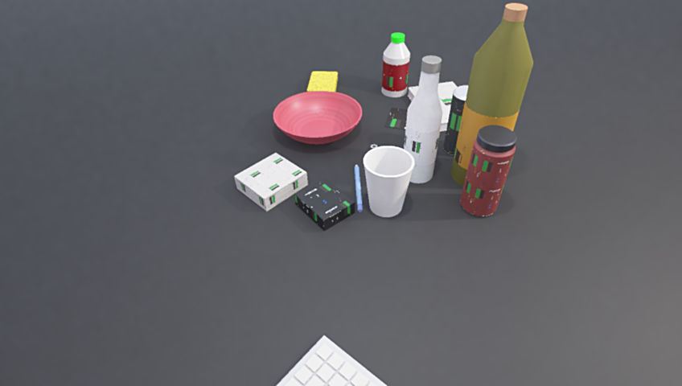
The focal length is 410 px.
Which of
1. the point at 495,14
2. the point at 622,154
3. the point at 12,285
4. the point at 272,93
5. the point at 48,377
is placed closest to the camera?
the point at 48,377

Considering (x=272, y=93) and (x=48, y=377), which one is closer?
(x=48, y=377)

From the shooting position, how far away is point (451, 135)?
814mm

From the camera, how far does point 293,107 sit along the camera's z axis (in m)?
0.94

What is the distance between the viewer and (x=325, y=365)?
506mm

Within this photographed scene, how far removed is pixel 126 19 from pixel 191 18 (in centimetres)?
23.9

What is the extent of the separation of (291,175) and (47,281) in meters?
0.41

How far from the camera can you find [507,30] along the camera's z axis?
1.959 feet

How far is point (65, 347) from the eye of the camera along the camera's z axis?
549mm

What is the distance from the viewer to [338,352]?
0.52 m

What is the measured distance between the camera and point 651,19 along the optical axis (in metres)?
1.37

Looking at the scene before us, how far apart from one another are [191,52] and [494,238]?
1047 millimetres

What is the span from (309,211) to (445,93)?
19.57 inches

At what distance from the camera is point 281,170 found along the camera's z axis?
76.8 centimetres

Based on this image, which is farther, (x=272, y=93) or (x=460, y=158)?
(x=272, y=93)

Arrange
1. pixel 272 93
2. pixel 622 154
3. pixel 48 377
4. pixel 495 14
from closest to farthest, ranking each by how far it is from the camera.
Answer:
pixel 48 377, pixel 622 154, pixel 272 93, pixel 495 14

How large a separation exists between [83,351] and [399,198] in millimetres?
502

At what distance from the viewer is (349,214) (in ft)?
2.35

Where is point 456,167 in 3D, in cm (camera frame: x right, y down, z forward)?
(21.5, -4.7, 76.8)

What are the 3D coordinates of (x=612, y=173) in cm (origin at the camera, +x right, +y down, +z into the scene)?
(52.1, -3.8, 79.1)

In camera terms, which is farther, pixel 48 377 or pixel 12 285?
pixel 12 285

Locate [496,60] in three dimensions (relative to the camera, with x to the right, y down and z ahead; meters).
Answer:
(0.231, -0.196, 0.610)

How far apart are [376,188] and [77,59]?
110.0 centimetres
